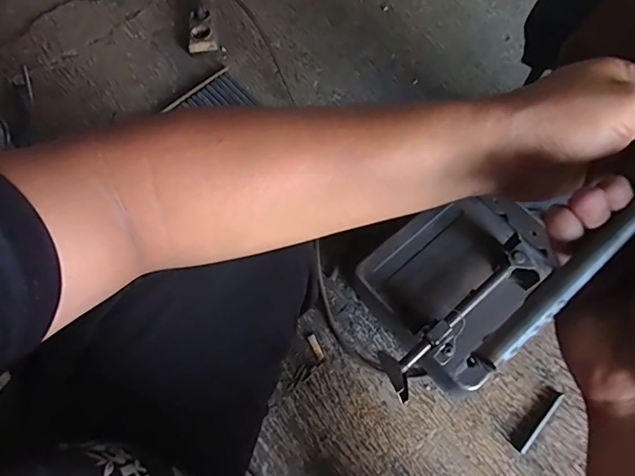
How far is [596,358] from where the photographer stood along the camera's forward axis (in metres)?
0.22

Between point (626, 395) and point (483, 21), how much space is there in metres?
0.98

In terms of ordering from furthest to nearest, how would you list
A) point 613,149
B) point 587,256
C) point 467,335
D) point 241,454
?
point 467,335, point 241,454, point 613,149, point 587,256

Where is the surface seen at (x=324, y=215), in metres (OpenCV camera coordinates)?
(0.004, -0.013, 0.265)

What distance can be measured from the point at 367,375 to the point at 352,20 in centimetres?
74.0

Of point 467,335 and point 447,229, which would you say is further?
point 447,229

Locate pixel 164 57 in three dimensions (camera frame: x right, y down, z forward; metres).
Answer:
(-0.329, -0.389, 0.954)

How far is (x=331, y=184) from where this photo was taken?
251 millimetres

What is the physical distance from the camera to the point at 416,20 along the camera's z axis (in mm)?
984

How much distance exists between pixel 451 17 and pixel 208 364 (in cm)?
95.2

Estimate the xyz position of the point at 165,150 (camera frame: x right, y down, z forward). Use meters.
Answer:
(-0.085, -0.049, 0.247)

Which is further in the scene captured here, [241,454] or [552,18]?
[552,18]

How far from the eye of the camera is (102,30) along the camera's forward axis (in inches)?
37.83

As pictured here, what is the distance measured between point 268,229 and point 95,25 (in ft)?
3.12

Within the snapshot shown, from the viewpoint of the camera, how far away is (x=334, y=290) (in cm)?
75.8

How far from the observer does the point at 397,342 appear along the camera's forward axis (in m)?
0.72

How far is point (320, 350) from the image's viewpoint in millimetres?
723

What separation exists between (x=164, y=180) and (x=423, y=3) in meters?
0.95

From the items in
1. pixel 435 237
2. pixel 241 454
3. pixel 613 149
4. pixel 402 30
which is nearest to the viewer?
pixel 613 149

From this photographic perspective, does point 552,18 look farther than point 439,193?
Yes

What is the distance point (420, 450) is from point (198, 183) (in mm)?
587

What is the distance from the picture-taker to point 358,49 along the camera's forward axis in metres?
0.97

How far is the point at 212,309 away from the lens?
332 millimetres
